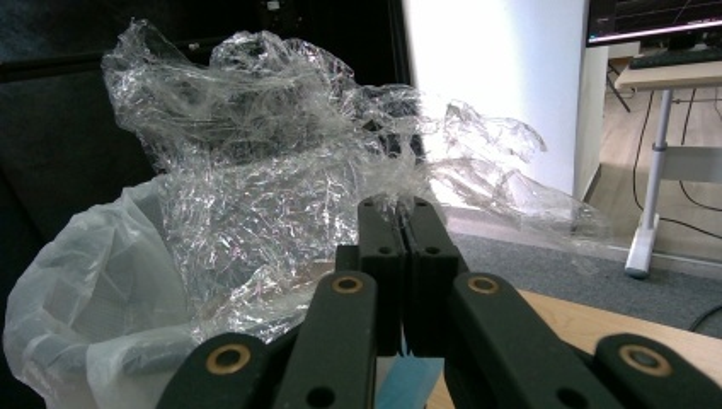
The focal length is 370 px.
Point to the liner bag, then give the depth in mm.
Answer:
(94,288), 231 mm

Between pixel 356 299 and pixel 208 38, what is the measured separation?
1.336 m

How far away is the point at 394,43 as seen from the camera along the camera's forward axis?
55.58 inches

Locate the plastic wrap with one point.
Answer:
[263,171]

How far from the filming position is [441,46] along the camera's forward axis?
5.356 ft

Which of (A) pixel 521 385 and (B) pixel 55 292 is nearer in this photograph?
(A) pixel 521 385

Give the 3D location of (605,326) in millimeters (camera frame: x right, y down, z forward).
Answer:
(294, 147, 441)

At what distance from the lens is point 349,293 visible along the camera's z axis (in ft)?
0.225

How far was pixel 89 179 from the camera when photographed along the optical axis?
1.035m

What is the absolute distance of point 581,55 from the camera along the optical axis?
1399mm

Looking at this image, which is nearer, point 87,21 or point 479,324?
point 479,324

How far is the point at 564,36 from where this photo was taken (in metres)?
1.390

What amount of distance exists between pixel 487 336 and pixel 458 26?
1.733 m

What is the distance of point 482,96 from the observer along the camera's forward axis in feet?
5.366

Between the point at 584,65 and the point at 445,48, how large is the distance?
0.561 metres

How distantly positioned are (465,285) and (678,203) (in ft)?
7.459

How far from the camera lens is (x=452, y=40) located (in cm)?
159.7

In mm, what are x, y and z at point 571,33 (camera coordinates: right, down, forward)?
(790, -639, 1375)

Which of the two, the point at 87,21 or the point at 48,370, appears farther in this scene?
the point at 87,21
